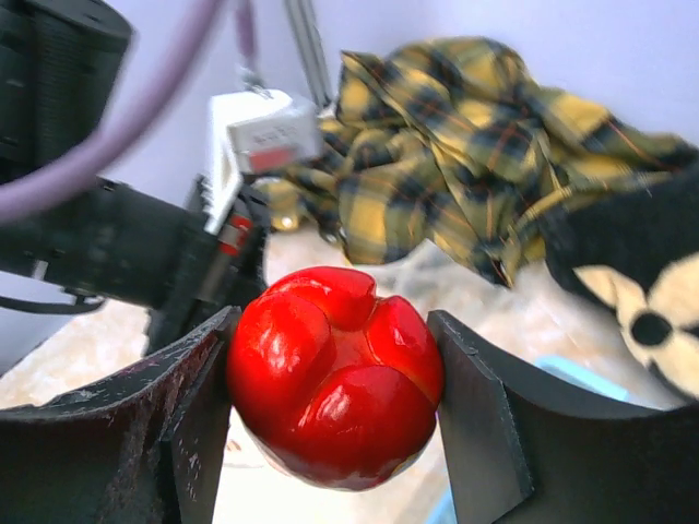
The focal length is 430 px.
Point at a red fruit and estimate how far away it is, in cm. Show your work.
Pixel: (335, 371)
Endpoints: (255, 436), (420, 318)
Apparent size = sqrt((420 - 255)**2 + (436 - 318)**2) = 203 px
True size ~ 5.7 cm
Distance = focal length * true size / apparent size = 430 * 5.7 / 203 = 12.1 cm
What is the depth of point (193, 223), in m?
0.209
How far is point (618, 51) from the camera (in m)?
0.487
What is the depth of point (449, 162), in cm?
54.5
